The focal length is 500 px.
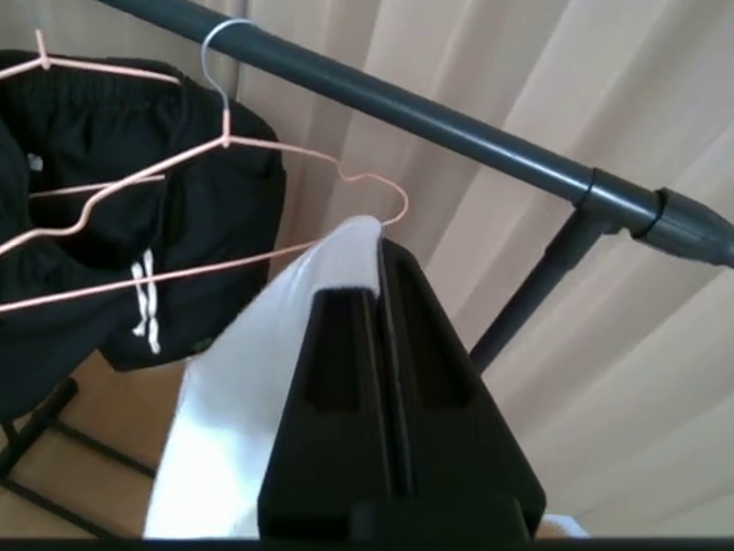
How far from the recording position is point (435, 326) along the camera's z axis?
10.0 cm

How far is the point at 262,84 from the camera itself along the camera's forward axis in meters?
0.760

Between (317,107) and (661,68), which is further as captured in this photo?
(317,107)

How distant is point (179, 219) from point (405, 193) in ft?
1.372

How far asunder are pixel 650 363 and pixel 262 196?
75.0cm

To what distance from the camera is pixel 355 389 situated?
87 millimetres

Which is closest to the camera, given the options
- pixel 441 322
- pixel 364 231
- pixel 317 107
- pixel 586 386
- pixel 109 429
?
pixel 441 322

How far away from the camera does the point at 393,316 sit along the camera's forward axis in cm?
10.2

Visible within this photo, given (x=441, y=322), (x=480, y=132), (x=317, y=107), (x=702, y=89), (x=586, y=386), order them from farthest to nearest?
(x=586, y=386), (x=317, y=107), (x=702, y=89), (x=480, y=132), (x=441, y=322)

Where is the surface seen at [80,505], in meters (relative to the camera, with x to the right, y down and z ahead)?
(-0.662, 0.532, 1.096)

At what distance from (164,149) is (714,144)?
0.653 metres

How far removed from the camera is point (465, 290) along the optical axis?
38.28 inches

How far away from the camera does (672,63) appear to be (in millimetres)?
619

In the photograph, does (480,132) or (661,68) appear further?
(661,68)

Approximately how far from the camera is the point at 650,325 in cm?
85.4

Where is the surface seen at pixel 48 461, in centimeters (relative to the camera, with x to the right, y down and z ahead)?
(-76.6, 44.7, 113.4)

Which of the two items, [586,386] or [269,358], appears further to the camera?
[586,386]

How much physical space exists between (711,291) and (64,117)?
881 millimetres

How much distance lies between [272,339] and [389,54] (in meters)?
0.651

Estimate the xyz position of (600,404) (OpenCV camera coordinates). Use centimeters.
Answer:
(46.0, 25.6, 101.7)

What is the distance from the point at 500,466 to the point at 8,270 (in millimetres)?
509

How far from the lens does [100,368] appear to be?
4.293 ft

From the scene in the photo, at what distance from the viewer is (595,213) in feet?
1.029
